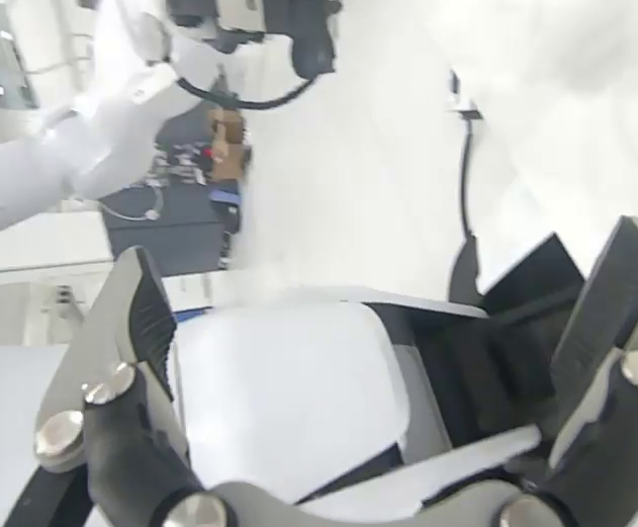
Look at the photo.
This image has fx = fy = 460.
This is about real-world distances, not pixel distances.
1. Distance, pixel column 421, row 306 to pixel column 612, row 10?
434 millimetres
2. Give the depth of pixel column 421, row 306 relative to the camera.
618 millimetres
3. Straight-line distance, pixel column 456, row 0 to pixel column 601, row 457?
419 millimetres
4. Quick one: pixel column 612, row 10 or pixel column 6, row 113, which is farther out from the camera?
Pixel column 6, row 113
